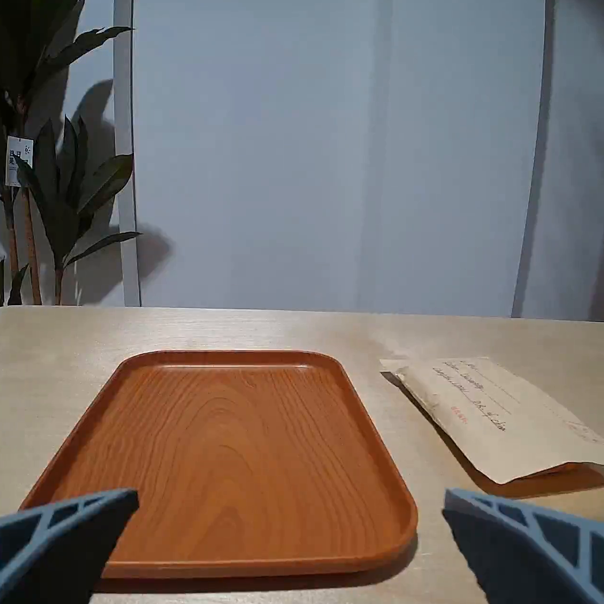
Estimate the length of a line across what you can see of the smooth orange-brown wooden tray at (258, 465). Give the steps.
True size ≈ 17.3 cm
Opposite edges: (45, 468), (390, 458)
Size in the image = √((390 - 45)² + (468 - 458)²) = 345 px
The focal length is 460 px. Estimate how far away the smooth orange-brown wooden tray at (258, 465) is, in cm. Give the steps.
Depth = focal length · true size / size in the image = 460 · 17.3 / 345 = 23.1 cm
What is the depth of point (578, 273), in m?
1.78
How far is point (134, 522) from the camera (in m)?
0.20
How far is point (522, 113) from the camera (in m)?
1.38
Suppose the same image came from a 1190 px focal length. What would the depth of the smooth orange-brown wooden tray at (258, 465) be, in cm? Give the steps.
Depth = focal length · true size / size in the image = 1190 · 17.3 / 345 = 59.7 cm
